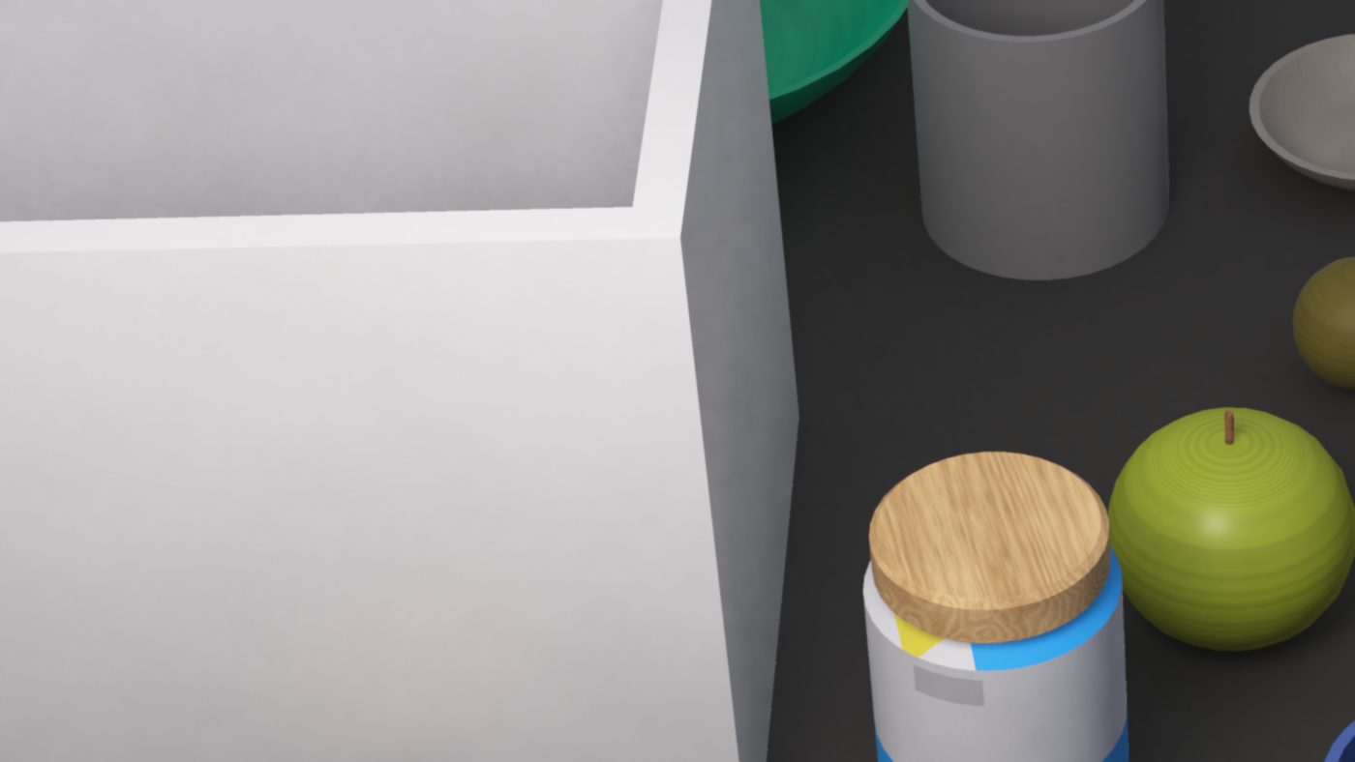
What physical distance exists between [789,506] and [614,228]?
0.266 meters

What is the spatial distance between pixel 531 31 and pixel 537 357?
7.57 inches

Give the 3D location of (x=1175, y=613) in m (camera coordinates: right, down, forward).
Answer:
(0.136, 0.064, 1.257)

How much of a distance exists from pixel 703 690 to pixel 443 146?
21.0 centimetres

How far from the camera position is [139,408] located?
3.734 ft

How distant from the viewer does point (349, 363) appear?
112.3cm

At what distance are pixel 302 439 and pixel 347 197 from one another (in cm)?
20.0

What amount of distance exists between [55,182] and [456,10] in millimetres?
136

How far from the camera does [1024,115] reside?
1.384 metres

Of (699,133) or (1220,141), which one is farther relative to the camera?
(1220,141)

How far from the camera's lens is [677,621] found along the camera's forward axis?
116.8cm

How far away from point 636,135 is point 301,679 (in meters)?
0.205

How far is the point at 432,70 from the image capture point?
1297mm

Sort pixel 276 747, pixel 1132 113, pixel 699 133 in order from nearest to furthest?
pixel 699 133 < pixel 276 747 < pixel 1132 113

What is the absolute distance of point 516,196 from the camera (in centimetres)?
132.3

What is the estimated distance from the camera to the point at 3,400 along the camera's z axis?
1140mm

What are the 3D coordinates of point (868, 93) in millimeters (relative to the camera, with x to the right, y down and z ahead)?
(63, -94, 1509)

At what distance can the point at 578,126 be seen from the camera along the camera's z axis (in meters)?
1.305

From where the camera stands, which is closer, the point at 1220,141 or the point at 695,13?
the point at 695,13

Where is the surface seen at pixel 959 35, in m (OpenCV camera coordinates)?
(0.084, -0.103, 1.376)

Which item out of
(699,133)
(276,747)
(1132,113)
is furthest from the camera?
(1132,113)

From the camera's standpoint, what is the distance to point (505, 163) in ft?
4.318
